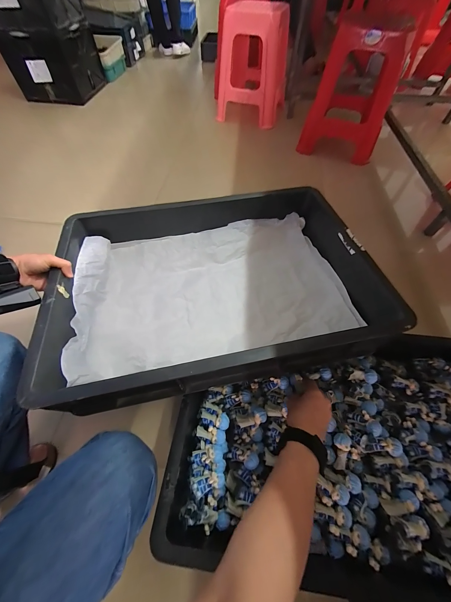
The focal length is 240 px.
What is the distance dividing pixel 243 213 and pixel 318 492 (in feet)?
1.941

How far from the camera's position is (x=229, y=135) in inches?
61.67

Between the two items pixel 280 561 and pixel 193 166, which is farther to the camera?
pixel 193 166

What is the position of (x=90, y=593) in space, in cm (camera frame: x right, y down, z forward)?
(-15.1, 32.7, 26.6)

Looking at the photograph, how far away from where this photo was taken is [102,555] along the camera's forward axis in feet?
0.889

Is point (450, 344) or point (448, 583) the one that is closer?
point (448, 583)

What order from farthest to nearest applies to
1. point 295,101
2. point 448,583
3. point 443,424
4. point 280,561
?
point 295,101 > point 443,424 > point 448,583 > point 280,561

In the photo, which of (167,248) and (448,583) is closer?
(448,583)

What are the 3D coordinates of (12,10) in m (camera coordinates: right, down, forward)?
(-1.151, -1.568, 1.286)

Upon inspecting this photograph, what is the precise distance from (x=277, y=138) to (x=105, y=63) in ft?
5.290

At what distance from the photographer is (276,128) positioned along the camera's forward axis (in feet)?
4.675

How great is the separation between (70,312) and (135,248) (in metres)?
0.236

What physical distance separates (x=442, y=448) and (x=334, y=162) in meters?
1.367

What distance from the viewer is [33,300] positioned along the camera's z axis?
41.9 cm

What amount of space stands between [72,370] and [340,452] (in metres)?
0.477

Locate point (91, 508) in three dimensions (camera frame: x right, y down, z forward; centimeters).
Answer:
(-15.5, 24.1, 27.6)

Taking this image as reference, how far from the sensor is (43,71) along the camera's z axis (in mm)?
1507

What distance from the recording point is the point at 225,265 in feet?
1.985

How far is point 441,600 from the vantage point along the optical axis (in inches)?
12.18

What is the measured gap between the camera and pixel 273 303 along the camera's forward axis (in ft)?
1.767

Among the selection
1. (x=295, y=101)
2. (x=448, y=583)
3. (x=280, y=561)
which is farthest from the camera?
(x=295, y=101)

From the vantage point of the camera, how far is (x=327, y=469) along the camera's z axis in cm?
41.0

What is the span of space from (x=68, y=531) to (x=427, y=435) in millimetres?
570
